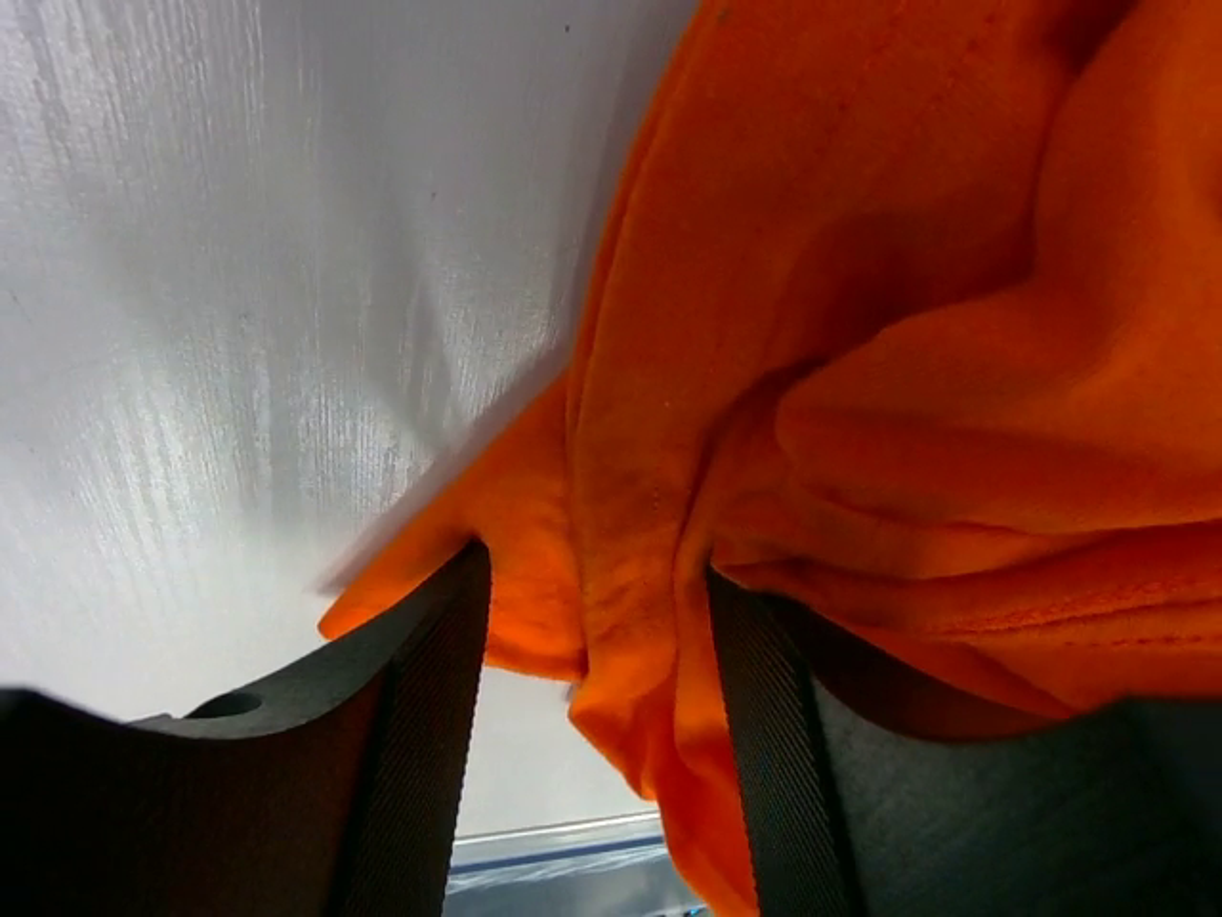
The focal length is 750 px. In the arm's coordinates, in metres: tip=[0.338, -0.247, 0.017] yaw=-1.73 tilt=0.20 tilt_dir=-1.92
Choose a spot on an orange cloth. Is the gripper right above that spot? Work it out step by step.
Orange cloth: at (898, 363)
Going straight down, the gripper lands at: (595, 554)
Gap right in the picture: about 0.034 m
Gap up in the picture: about 0.065 m
Picture right, in the arm's axes = (cos(yaw), sin(yaw)) = (cos(-1.73), sin(-1.73)) = (-0.159, -0.987)
Picture up, in the arm's axes = (-sin(yaw), cos(yaw)) = (0.987, -0.159)
Move = gap right * picture right + gap up * picture up = 0.034 * (-0.159, -0.987) + 0.065 * (0.987, -0.159) = (0.059, -0.044) m
New position = tip + move = (0.338, -0.247) + (0.059, -0.044) = (0.397, -0.291) m
Length of the move = sqrt(0.059^2 + (-0.044)^2) = 0.074 m
Lined up (within 0.02 m)? 0.074 >= 0.02, so no
